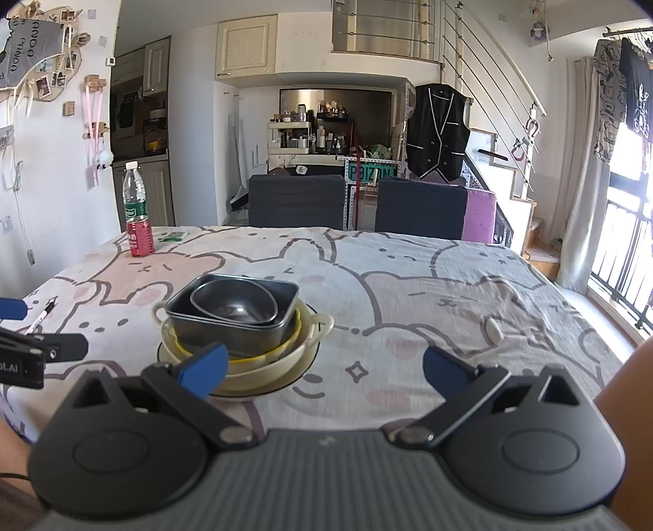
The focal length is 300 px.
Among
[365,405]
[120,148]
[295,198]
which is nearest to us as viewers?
[365,405]

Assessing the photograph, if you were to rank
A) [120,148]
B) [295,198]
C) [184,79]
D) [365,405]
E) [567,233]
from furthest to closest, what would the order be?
[120,148]
[567,233]
[184,79]
[295,198]
[365,405]

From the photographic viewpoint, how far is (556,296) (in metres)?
0.531

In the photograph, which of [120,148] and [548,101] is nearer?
[548,101]

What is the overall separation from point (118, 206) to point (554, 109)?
4.411 metres

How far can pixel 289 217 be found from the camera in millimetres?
1221

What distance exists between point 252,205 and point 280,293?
0.939 meters

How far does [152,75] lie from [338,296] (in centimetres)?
271.2

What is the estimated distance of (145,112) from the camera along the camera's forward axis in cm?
221.6

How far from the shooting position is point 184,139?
6.930 feet

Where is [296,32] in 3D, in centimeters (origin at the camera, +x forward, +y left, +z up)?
(167.2, 22.0, 177.8)

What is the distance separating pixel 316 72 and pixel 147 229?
6.026 feet

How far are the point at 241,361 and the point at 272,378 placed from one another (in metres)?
0.035

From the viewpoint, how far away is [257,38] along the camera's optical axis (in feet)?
5.590

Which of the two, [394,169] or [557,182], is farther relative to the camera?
[557,182]

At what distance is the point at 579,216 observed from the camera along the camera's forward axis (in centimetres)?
202.4

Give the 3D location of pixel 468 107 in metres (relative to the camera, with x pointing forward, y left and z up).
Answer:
(1.805, -1.044, 1.246)

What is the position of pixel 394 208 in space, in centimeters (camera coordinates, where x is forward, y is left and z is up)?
(124.5, -28.5, 29.3)

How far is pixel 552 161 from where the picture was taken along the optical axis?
225.4 cm

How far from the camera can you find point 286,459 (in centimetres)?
5.0

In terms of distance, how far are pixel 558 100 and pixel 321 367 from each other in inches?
132.78

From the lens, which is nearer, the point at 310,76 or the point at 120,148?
the point at 310,76

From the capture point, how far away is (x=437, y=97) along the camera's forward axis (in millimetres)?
1793
